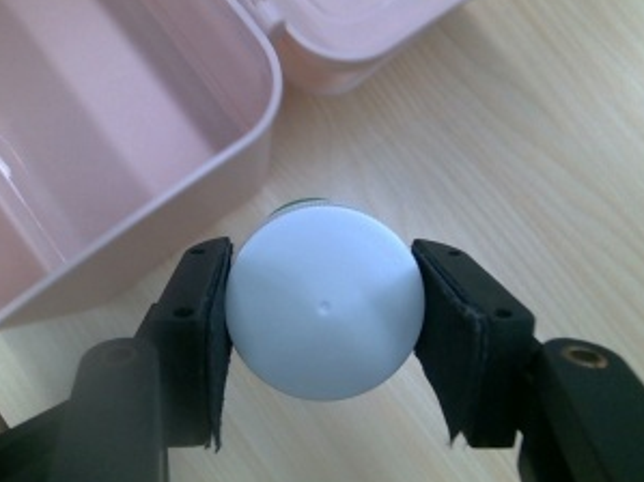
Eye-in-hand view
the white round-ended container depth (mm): 87
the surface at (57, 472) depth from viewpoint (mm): 45
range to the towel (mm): Can't see any towel
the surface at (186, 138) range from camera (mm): 277
